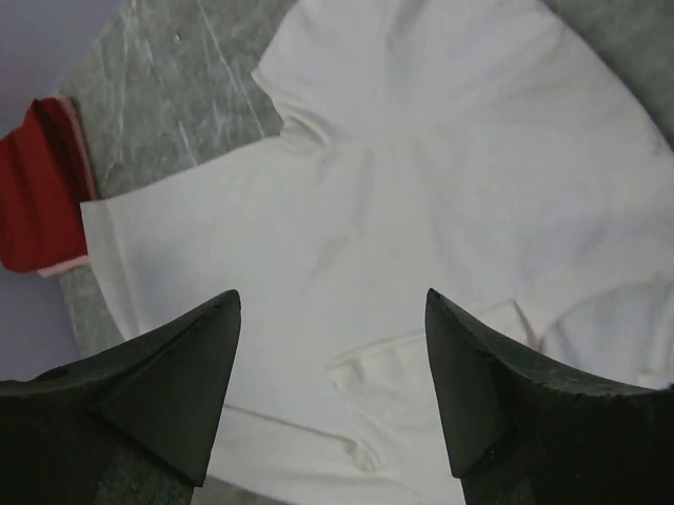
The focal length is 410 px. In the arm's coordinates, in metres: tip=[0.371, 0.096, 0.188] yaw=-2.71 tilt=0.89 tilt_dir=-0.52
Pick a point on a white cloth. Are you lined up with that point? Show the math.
White cloth: at (461, 153)
Going straight down, the gripper lands at: (487, 238)
Error right in the picture ~ -0.021 m
Error up in the picture ~ 0.059 m
Picture right, in the arm's axes = (cos(yaw), sin(yaw)) = (cos(-2.71), sin(-2.71)) = (-0.908, -0.418)
Picture up, in the arm's axes = (-sin(yaw), cos(yaw)) = (0.418, -0.908)
Move = error right * picture right + error up * picture up = -0.021 * (-0.908, -0.418) + 0.059 * (0.418, -0.908) = (0.044, -0.045) m
Goal = tip + move = (0.371, 0.096) + (0.044, -0.045) = (0.415, 0.051) m
Length of the move = sqrt(0.044**2 + (-0.045)**2) = 0.063 m
Lined up (within 0.02 m)? 0.063 >= 0.02, so no
